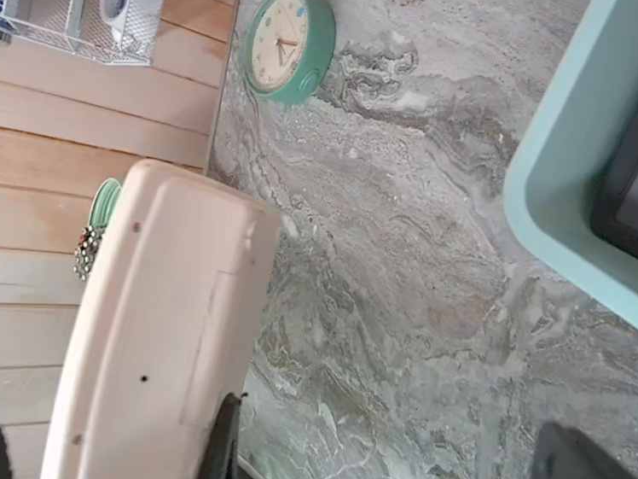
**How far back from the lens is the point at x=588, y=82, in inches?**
11.0

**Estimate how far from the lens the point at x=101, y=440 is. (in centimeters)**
20.8

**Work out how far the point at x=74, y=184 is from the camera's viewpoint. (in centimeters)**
72.0

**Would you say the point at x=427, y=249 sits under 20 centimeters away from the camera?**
No.

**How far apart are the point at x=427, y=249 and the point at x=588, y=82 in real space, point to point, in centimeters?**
25.0

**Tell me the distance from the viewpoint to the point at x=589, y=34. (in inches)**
10.6

